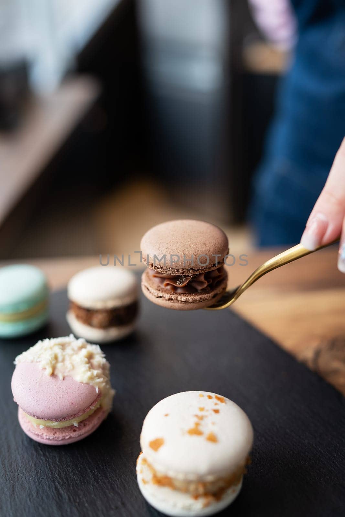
(1) Work out how far the white macaron with brown filling located at <103, 303> is from the camera's viewpoint. [mm] Reply in plain English.
Solution: I'd estimate 439 millimetres.
(2) How wide is the macaron shell located at <194, 435>, so I know how far to open the claw (mm)? Reply in plain English.
Solution: About 47 millimetres, judging by the image.
(3) need width of the white macaron with brown filling located at <103, 303>
[mm] Reply in plain English.
Solution: roughly 46 millimetres
(4) Before I do anything, I need to know how wide the chocolate macaron located at <184, 263> is. [mm] Reply in plain English.
Solution: Close to 44 millimetres.
(5) For my lab report, what is the width of the pink macaron located at <62, 390> (mm)? Reply in plain English.
Solution: Looks like 49 millimetres.
